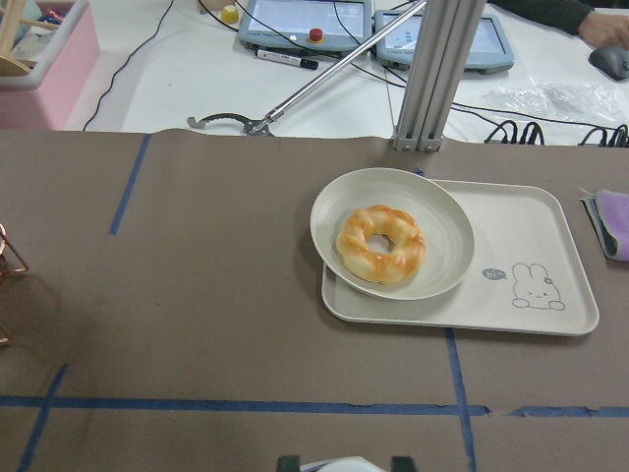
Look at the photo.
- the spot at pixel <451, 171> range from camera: 65 centimetres.
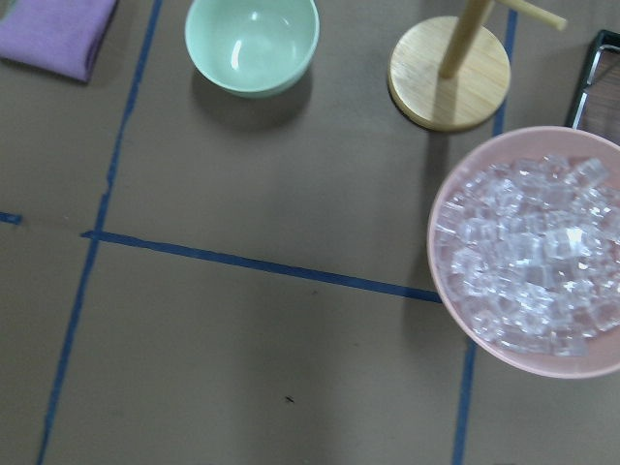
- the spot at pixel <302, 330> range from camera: 45 centimetres.
